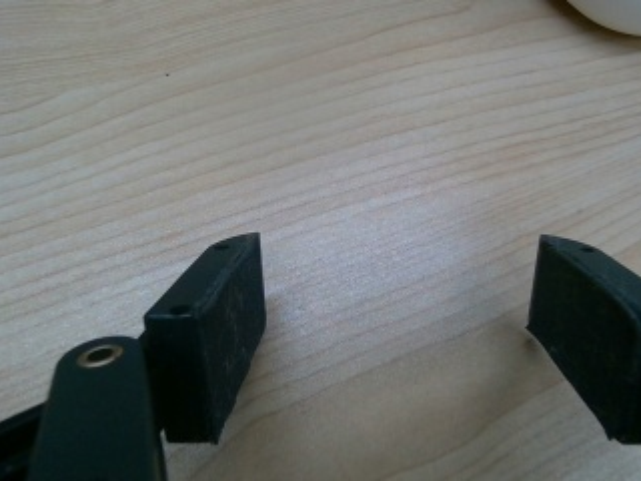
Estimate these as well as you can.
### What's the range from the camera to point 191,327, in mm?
65mm

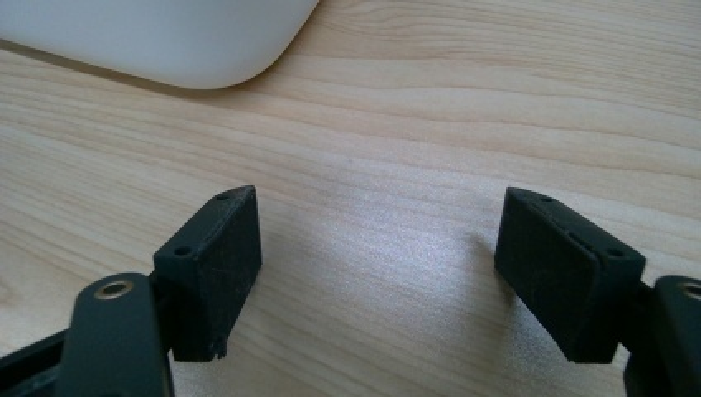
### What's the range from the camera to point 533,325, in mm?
96mm

